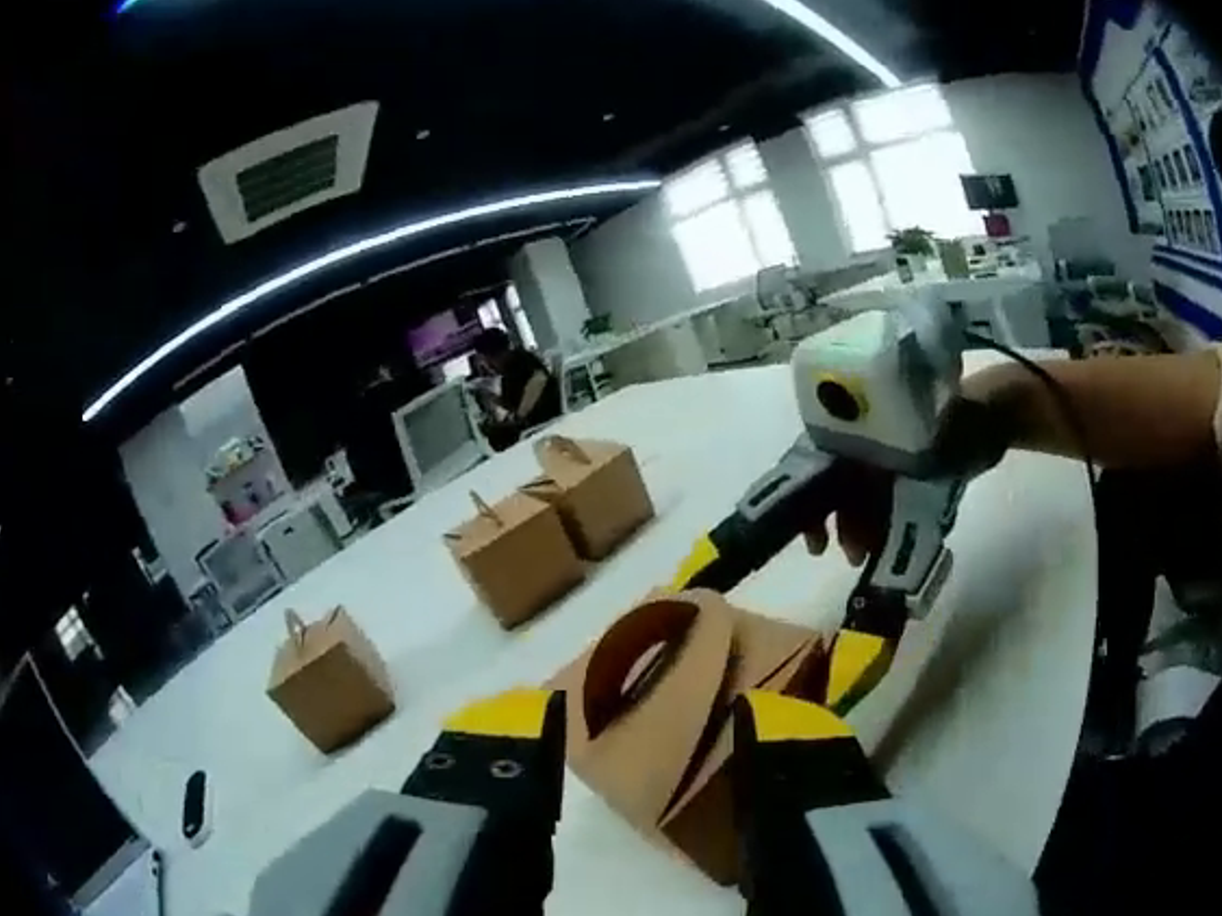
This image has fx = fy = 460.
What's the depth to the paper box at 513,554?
39.3 cm
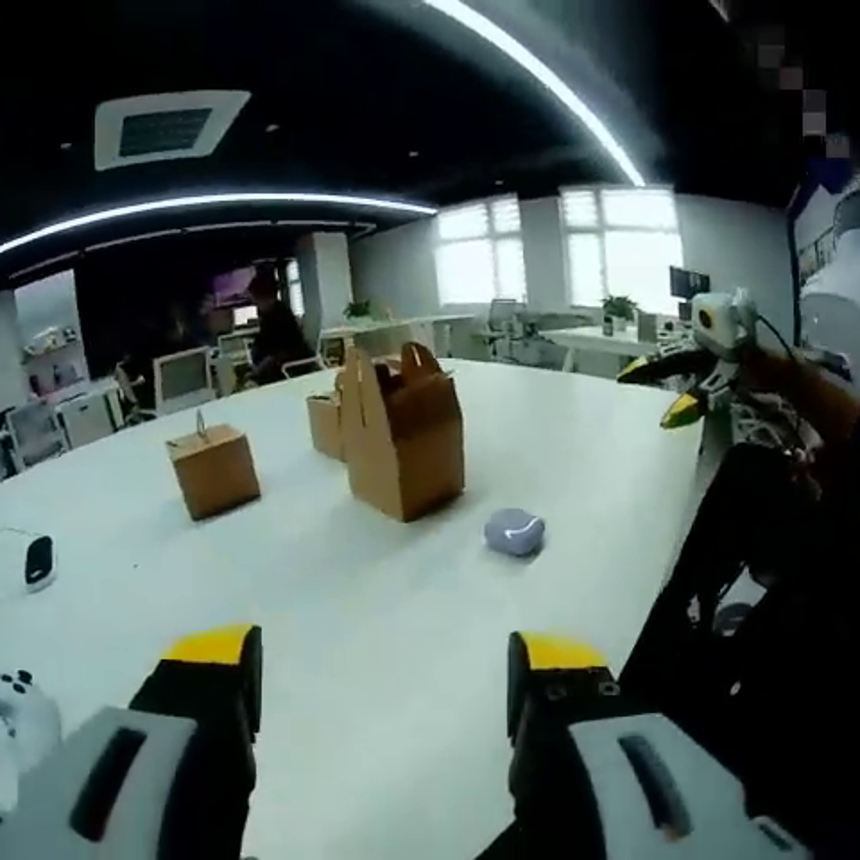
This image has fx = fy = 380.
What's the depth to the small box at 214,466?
42.1 cm
